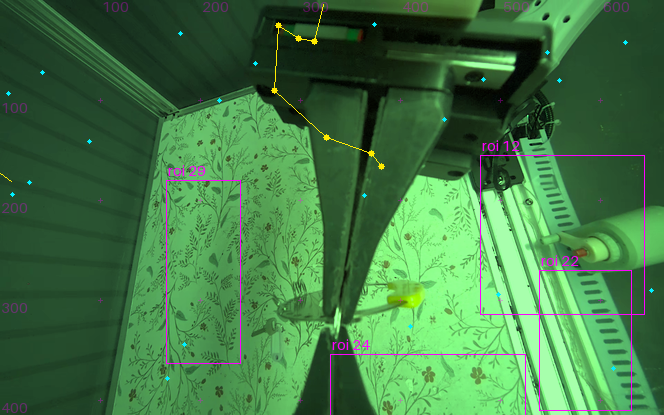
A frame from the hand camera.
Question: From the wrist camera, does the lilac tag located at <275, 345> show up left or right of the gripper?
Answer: Relative to the gripper, the lilac tag located at <275, 345> is on the left.

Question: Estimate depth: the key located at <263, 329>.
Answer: The distance from the camera to the key located at <263, 329> is 41.5 centimeters.

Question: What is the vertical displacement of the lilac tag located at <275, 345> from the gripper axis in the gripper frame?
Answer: Relative to where the jaws point in the wrist view, the lilac tag located at <275, 345> is 28.9 centimeters down.

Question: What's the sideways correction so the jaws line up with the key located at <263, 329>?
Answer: The TCP must translate sideways to align with the key located at <263, 329>, by 11.8 centimeters to the left.

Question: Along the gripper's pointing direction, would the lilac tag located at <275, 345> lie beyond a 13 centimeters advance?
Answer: Yes.

